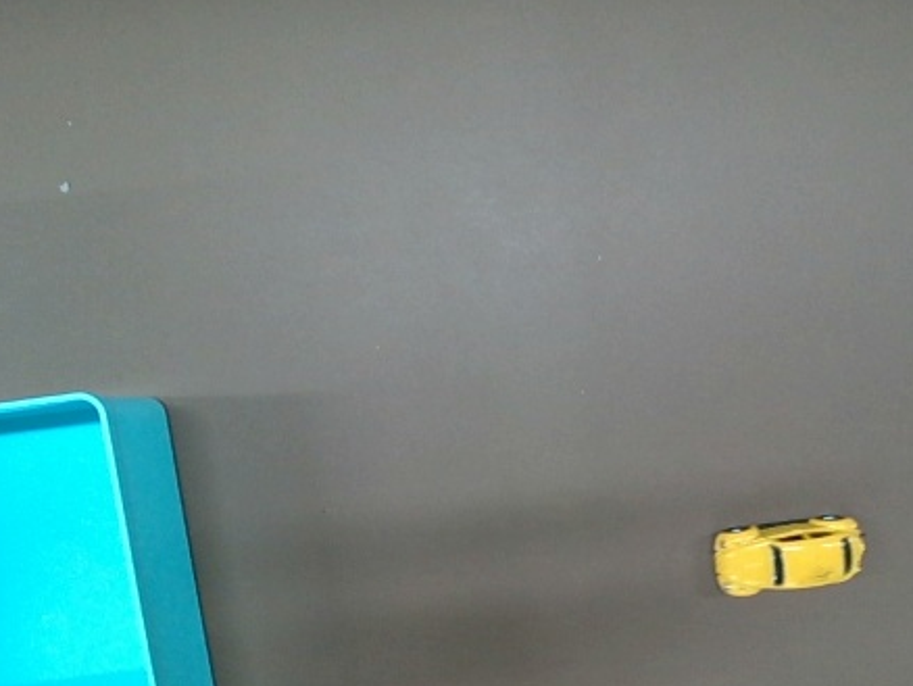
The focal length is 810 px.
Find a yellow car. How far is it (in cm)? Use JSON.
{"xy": [822, 549], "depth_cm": 51.6}
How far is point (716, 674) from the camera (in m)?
0.596
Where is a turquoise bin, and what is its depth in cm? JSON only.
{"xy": [34, 674], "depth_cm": 58.5}
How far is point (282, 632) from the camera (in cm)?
58.6
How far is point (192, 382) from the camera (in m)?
0.559
